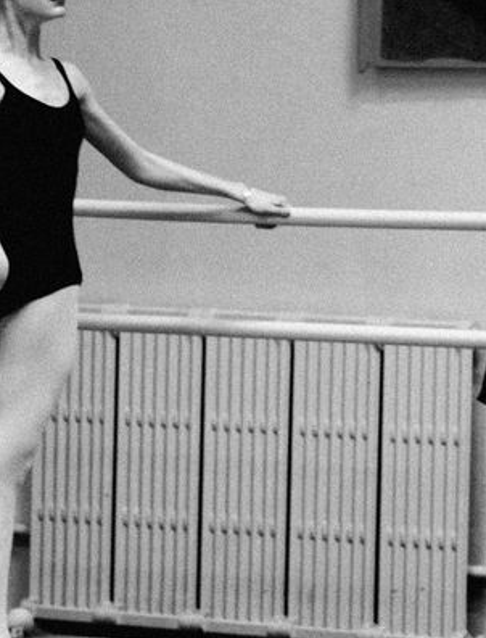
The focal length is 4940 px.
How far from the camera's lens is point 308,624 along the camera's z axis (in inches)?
413

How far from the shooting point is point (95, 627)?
35.8 feet

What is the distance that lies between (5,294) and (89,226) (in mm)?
2562

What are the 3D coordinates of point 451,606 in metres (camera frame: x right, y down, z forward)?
(0.44, 0.60, 10.33)

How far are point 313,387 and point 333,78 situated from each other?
71cm

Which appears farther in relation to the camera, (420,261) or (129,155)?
(420,261)

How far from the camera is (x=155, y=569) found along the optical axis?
1073 centimetres

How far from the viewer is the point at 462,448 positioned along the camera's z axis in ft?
33.7

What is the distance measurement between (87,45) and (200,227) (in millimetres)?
501

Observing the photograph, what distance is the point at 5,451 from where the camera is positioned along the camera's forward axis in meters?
8.69

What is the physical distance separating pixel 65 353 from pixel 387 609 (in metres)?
1.79

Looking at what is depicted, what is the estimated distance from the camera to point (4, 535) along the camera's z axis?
342 inches

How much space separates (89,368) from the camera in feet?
35.5

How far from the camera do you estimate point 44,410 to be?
8.78 metres

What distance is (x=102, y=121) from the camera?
351 inches

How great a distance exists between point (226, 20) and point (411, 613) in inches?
56.8

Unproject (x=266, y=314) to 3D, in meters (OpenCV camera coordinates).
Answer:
(0.05, -0.01, 10.80)

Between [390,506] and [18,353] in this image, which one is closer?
[18,353]

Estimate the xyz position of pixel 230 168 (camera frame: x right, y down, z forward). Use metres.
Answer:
(-0.03, -0.33, 10.90)

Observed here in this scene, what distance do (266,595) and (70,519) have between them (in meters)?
0.54

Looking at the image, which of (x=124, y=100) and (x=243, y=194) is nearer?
(x=243, y=194)
